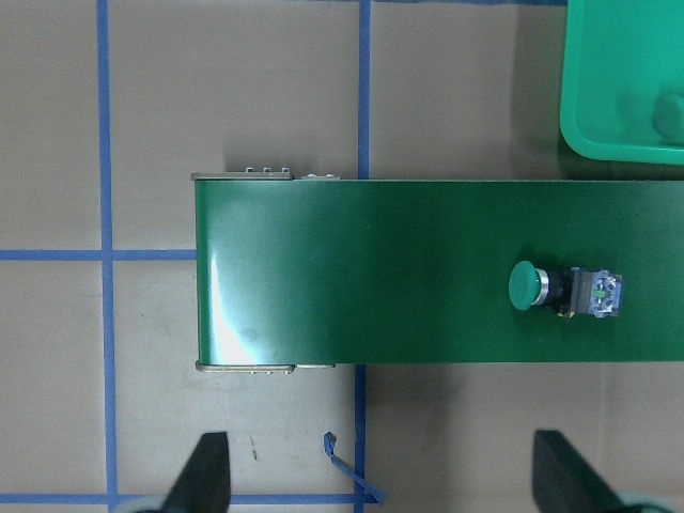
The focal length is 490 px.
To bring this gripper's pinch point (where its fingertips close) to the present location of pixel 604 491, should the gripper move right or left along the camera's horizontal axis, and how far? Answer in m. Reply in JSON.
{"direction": "right", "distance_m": 0.047}

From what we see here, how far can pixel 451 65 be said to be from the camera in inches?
18.16

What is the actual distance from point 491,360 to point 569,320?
72 mm

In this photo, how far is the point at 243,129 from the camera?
46.1 cm

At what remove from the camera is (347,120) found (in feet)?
1.52

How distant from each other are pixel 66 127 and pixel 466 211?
1.211ft

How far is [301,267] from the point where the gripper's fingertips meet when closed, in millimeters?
246

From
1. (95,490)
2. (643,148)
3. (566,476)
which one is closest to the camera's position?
(566,476)

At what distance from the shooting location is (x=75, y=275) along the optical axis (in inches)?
18.28

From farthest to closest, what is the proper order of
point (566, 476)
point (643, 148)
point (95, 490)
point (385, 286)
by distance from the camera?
point (95, 490)
point (643, 148)
point (385, 286)
point (566, 476)

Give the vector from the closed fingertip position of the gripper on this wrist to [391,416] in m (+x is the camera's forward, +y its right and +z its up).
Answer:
(0.320, 0.032, -0.097)

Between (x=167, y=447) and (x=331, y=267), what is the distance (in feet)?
0.83

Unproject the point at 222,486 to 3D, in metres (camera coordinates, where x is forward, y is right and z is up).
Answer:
(0.137, -0.034, -0.064)

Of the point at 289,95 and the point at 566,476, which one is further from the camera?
the point at 289,95

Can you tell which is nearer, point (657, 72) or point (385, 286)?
point (385, 286)

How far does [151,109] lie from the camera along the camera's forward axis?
45.7 centimetres

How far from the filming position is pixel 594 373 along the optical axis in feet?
1.58

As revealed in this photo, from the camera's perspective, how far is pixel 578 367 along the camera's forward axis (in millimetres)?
482

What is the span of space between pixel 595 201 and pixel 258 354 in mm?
300

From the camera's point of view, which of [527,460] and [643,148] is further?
[527,460]

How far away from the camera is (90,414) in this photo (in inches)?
18.64

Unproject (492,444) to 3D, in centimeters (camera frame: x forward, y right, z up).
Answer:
(48.4, 14.3, -18.5)

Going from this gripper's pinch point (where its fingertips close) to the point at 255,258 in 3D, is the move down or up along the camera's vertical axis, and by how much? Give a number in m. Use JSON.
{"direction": "up", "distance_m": 0.057}

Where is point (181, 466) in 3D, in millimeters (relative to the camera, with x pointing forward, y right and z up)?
(479, -161, -204)

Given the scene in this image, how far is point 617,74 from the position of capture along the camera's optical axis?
0.46 m

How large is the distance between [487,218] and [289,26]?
0.831ft

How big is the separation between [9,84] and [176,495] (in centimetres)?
48.5
